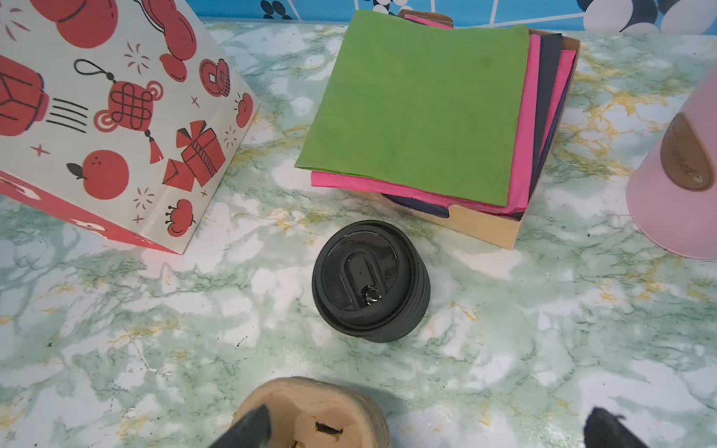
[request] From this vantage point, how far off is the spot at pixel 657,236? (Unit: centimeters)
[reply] ~24.3 centimeters
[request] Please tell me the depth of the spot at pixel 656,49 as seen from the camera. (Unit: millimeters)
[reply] ~331 millimeters
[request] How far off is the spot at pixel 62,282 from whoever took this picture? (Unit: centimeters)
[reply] ~44.3 centimeters
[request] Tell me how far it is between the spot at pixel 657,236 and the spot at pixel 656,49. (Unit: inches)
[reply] ~9.3 inches
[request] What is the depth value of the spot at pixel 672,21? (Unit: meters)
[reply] ~0.346 meters
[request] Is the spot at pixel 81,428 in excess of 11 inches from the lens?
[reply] yes
